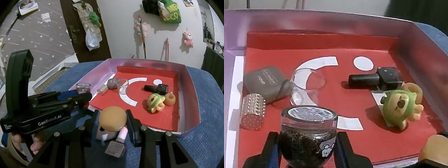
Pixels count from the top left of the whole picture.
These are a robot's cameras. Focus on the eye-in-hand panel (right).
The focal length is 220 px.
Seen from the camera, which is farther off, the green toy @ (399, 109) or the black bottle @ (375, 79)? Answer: the black bottle
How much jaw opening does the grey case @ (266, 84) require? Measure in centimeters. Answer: 5.2 cm
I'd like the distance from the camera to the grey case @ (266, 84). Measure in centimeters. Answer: 24.7 cm
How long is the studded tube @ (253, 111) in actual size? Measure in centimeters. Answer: 3.8 cm
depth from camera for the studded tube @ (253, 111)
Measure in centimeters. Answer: 20.4 cm
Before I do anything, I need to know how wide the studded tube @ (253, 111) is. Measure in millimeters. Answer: 25 mm
